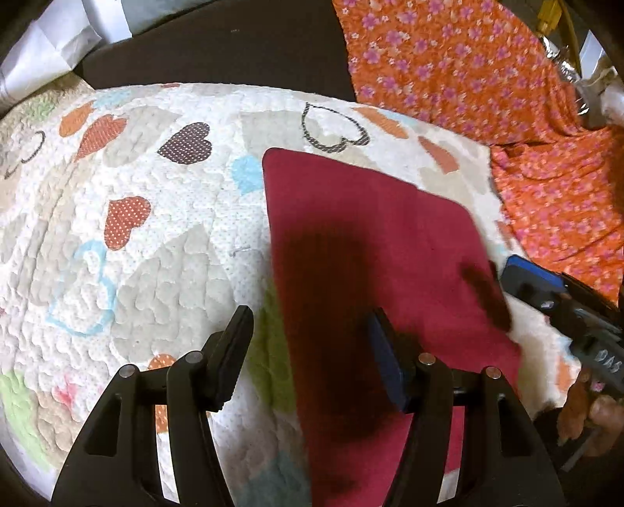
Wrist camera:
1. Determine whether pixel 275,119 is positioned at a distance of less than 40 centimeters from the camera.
yes
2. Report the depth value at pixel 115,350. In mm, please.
133 millimeters
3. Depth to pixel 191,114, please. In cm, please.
26.1 centimeters
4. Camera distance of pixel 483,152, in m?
0.456 meters
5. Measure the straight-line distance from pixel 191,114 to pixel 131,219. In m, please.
0.176 meters
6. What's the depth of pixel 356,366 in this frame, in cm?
10.7 centimeters
